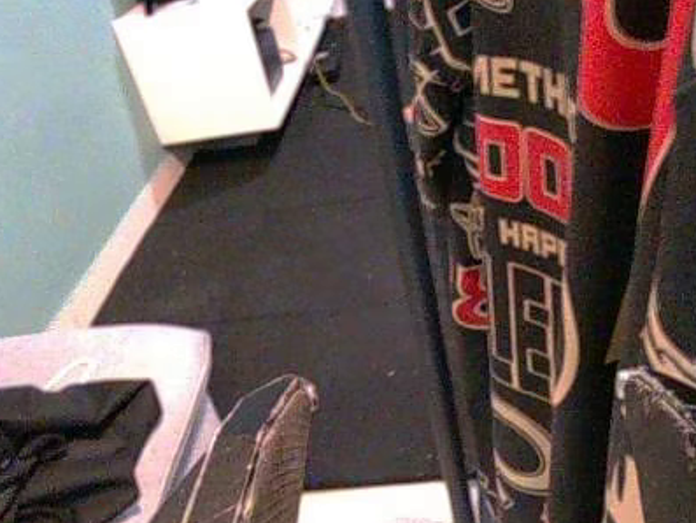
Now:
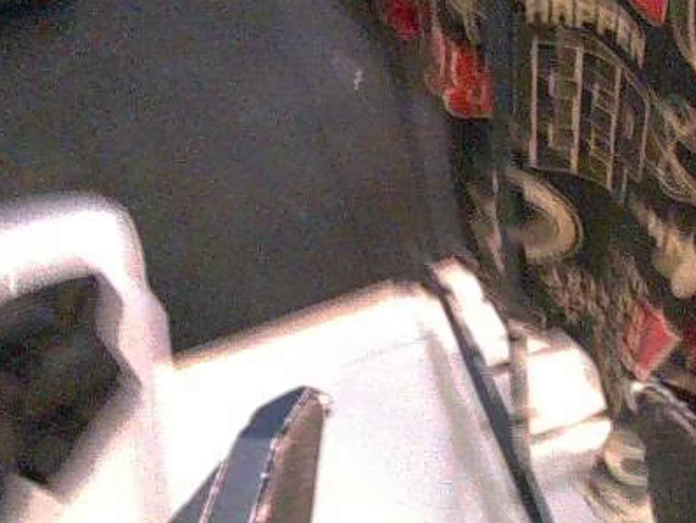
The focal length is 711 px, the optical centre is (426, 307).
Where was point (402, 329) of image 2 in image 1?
[440, 512]
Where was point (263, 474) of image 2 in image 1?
on the gripper
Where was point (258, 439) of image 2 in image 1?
on the gripper
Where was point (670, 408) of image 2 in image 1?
on the gripper
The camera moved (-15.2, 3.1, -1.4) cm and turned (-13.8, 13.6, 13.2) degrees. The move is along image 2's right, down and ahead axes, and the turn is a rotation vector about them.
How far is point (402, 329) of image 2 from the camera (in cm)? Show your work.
Match in image 1: (440, 512)
Lens distortion: small
Without the rotation = (440, 512) rotated by (13.8, -13.6, -13.2) degrees = (299, 349)
Parallax in x = 299 - 402 = -103 px
Pixels from centre = 299 - 426 = -127 px
Depth = (focal length * move right - pixels from centre * move ahead) / parallax = (711 * (-15.2) - (-127) * (-1.4)) / (-103) = (-10807.2 - 177.8) / (-103) = -10985 / (-103) = 106.7 cm
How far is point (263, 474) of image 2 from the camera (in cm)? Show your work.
Match in image 1: it moves with the camera, so can't triangulate
Depth ≈ 8.4 cm
